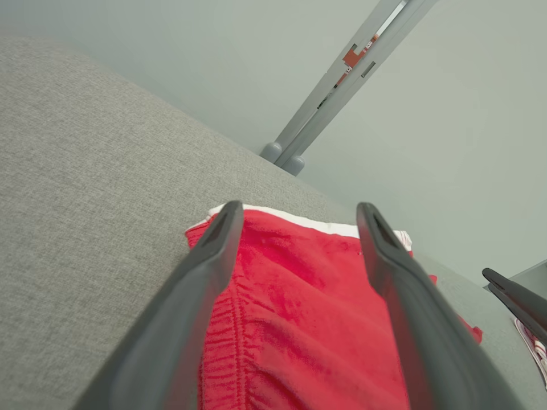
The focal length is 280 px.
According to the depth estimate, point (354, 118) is 0.590 m from the camera.
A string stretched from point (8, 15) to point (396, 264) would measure 0.744 m.
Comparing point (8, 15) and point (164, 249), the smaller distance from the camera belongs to point (164, 249).
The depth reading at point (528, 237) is 0.814 m.
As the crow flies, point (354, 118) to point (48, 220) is 0.564 m.
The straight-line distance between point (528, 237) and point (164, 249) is 1.084 m.
